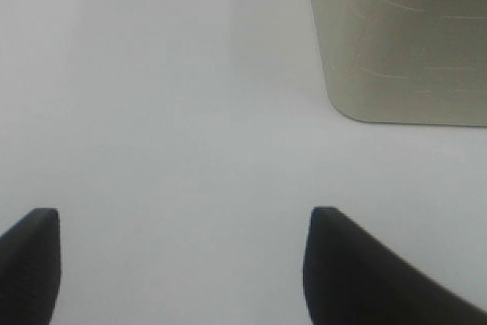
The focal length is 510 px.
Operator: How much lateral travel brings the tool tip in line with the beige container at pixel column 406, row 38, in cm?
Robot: right 16.0
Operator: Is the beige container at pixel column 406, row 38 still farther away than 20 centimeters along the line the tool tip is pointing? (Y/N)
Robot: Y
